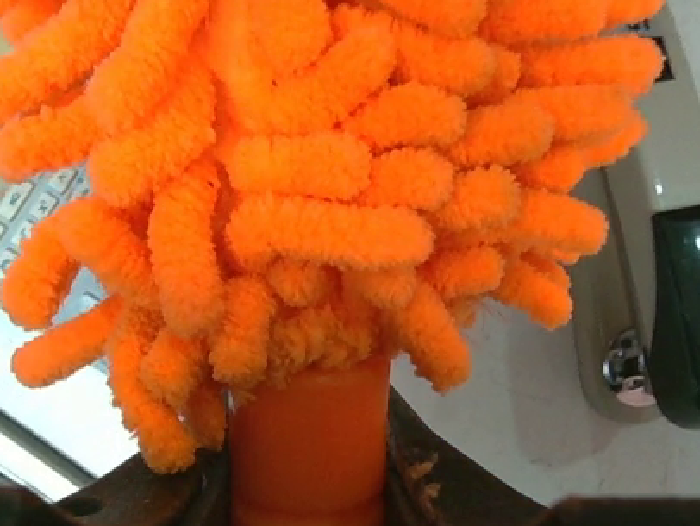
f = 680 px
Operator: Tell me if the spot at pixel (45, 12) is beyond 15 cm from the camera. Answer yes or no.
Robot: No
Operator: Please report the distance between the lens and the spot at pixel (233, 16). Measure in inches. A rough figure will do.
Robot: 3 in
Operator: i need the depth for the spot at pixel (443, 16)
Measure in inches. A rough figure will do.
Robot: 3 in
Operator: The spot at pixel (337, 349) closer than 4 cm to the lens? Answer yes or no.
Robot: No
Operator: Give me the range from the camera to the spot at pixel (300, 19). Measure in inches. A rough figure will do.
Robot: 3 in
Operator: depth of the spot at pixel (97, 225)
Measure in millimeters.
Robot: 81 mm
